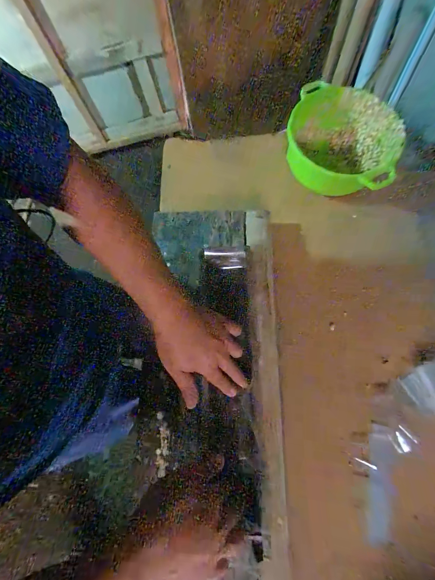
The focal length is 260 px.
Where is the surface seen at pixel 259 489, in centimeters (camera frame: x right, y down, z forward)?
(5.8, 27.3, 35.5)

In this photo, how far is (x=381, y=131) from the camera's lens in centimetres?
51.5

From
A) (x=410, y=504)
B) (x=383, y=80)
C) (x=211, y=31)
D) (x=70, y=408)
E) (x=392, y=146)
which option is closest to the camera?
(x=211, y=31)

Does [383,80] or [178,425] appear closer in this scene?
[178,425]

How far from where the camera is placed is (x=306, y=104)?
1.703 ft

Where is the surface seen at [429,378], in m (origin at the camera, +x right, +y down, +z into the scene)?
(0.359, 0.151, 0.440)

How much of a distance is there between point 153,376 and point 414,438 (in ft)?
1.393

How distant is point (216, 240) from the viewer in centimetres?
46.8

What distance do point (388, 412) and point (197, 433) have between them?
0.318m

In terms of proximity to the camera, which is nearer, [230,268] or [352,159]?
[230,268]

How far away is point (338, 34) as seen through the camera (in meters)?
0.731

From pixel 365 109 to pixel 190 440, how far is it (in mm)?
687

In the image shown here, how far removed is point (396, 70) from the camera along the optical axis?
873 mm

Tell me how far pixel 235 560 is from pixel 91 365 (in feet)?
0.997

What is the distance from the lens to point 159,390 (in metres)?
0.400

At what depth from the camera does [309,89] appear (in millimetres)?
500

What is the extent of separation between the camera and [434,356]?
1.478 feet

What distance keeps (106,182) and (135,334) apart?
0.207m

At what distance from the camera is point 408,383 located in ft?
1.445

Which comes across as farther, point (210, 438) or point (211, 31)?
point (210, 438)

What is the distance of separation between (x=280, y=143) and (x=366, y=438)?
53.6 cm

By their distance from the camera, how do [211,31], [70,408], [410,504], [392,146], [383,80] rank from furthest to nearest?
[383,80], [392,146], [410,504], [70,408], [211,31]

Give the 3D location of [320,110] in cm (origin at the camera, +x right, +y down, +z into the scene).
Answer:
(21.4, -37.3, 53.9)
